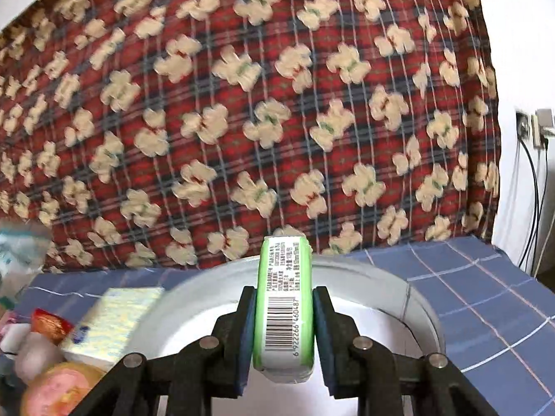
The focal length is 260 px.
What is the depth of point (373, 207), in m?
0.43
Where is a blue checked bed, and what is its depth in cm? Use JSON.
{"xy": [487, 287], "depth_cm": 28.3}
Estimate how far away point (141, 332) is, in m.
0.19
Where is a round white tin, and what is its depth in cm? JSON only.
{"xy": [421, 303], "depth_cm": 20.8}
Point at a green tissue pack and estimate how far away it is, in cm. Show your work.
Position in the image: (285, 308)
Opposite edges: (256, 308), (313, 310)
Span in pixels = sqrt((313 - 256)^2 + (310 - 308)^2) = 57 px
Real span ≈ 2.4 cm
Distance from the camera = focal length * real span / span in pixels = 260 * 2.4 / 57 = 10.9 cm
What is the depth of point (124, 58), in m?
0.29
